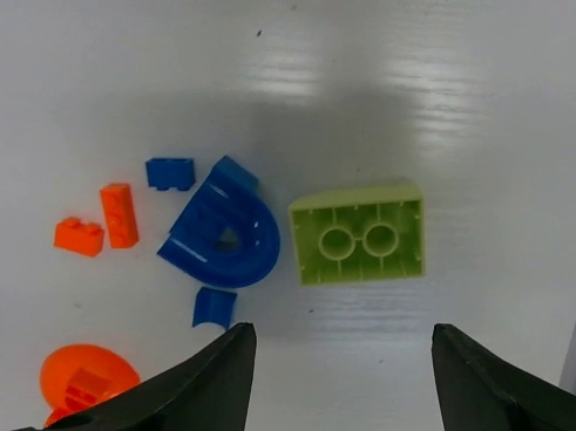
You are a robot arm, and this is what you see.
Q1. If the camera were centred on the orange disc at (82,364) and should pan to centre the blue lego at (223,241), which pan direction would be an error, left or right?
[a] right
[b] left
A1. b

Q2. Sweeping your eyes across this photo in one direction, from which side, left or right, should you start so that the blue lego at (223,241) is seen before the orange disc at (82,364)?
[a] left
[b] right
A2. b

